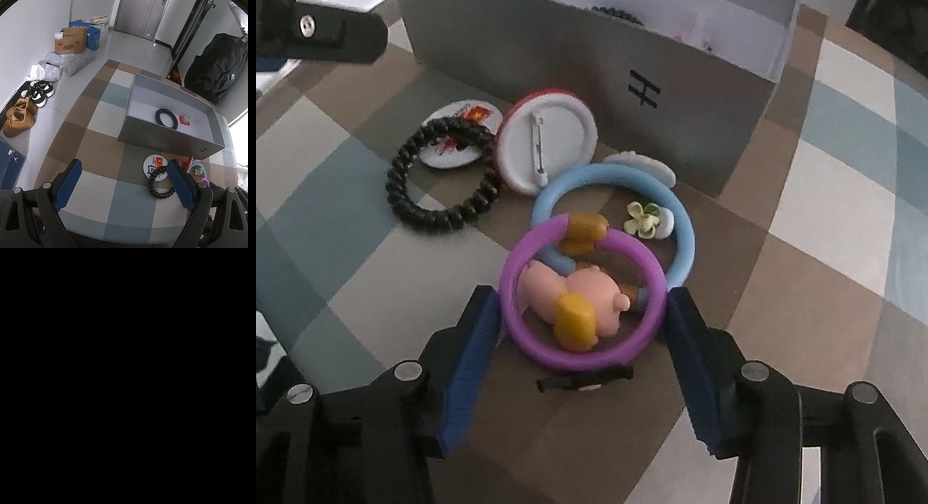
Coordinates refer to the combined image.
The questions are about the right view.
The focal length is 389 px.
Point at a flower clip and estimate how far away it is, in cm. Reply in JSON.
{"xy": [644, 220], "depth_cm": 13.8}
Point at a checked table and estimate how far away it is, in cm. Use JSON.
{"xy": [887, 262], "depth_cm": 13.6}
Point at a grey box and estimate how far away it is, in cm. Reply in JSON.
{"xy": [573, 54], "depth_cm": 13.6}
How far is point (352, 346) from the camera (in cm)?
11.6
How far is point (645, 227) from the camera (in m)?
0.137
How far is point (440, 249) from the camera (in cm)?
13.9
